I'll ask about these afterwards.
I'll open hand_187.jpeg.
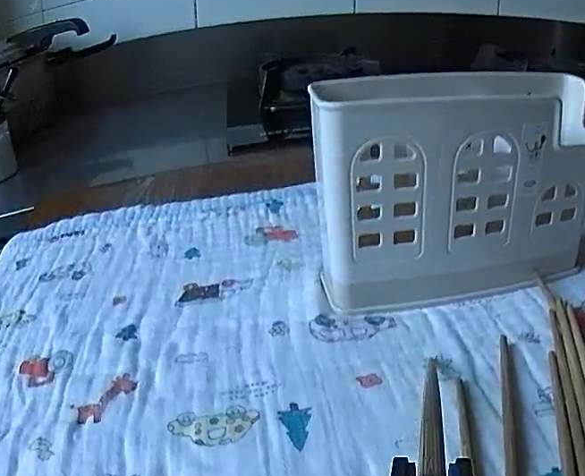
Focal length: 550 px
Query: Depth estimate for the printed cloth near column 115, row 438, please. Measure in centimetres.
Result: 28.5
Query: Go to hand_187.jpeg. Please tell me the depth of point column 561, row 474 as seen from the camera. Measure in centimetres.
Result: 22.5
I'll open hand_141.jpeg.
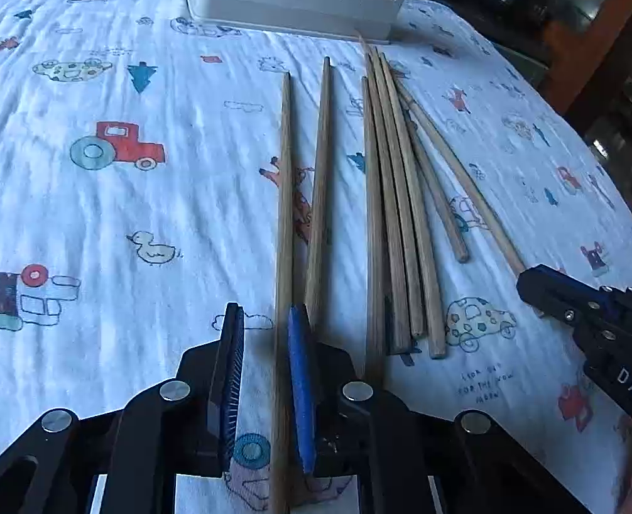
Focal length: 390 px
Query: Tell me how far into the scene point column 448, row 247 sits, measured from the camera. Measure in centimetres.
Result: 19.7
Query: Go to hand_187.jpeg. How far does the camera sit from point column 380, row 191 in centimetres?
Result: 32.7
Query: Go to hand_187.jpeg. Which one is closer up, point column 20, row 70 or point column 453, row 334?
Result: point column 453, row 334
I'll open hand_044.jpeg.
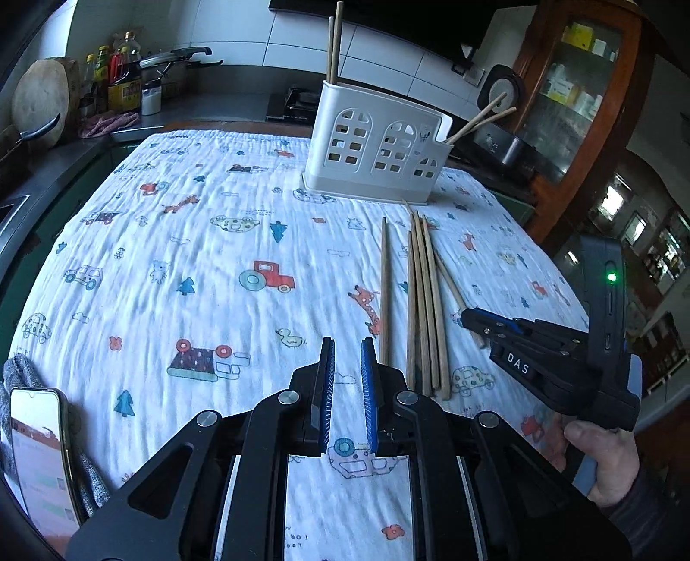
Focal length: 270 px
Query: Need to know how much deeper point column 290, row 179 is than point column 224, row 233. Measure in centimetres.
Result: 10.5
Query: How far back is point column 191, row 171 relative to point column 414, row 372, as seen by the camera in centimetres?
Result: 11.8
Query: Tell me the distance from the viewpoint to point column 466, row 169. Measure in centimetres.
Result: 77.5
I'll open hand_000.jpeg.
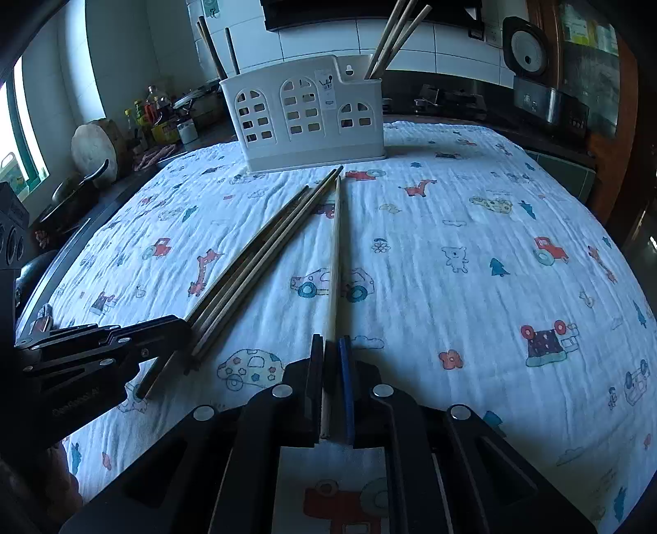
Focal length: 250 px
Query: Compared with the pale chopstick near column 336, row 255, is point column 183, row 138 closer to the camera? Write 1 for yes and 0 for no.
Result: 0
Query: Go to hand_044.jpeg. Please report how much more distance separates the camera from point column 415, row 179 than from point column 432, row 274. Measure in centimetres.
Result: 9.1
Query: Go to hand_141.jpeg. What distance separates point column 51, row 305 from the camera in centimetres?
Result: 11.3
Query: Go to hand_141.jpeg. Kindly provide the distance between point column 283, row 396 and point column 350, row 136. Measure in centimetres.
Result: 15.5
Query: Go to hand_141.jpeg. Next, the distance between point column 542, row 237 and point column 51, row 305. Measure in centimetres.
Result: 28.4
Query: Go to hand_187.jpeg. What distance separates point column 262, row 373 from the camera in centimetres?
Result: 32.2
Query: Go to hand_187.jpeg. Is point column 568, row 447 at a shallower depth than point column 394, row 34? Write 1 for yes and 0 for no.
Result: 1
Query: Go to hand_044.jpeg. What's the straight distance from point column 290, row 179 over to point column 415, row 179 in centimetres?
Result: 17.5
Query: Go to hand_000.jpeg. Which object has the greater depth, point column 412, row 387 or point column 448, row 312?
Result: point column 448, row 312
